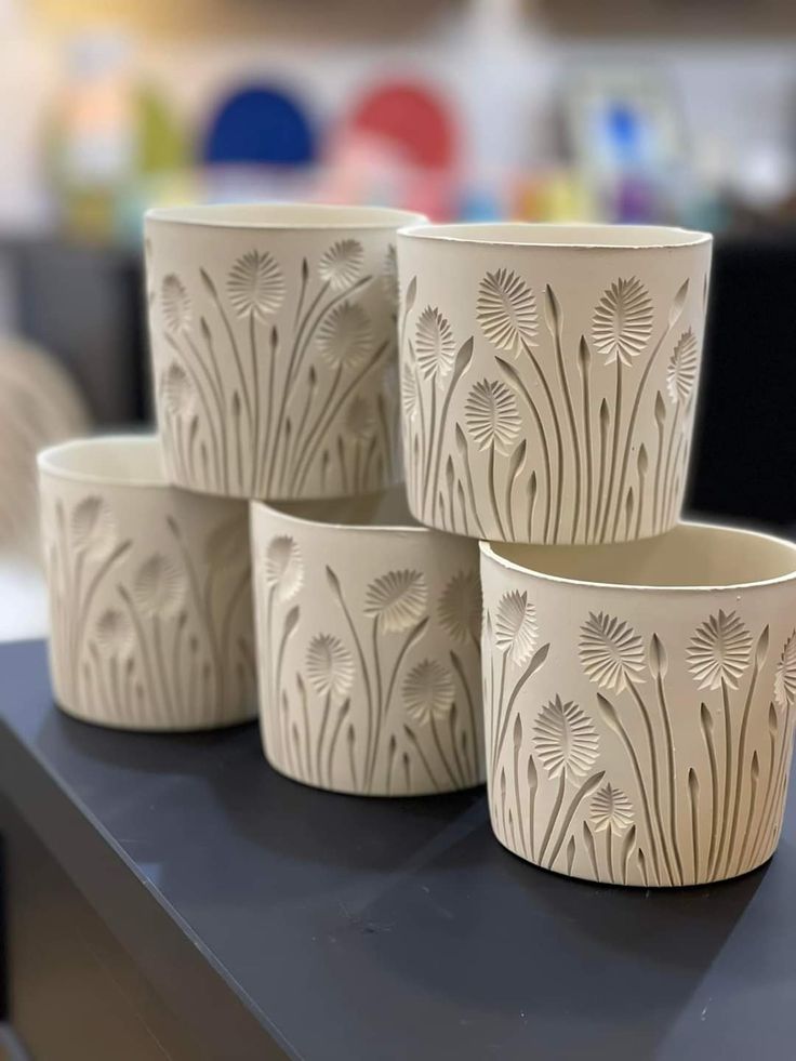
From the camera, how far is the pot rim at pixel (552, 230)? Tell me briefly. About 75.1 centimetres.
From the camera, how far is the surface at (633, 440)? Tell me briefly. About 68.6 centimetres.
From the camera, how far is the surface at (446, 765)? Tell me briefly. About 72.8 centimetres.
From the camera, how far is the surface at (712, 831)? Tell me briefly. About 66.1 centimetres.
